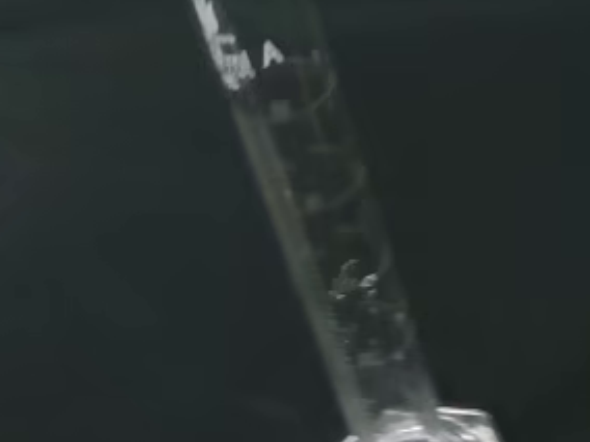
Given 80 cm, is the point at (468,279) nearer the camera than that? yes
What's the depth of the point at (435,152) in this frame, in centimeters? around 52.2 cm
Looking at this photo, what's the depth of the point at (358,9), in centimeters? around 62.1 cm
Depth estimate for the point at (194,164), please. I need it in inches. around 22.1 in
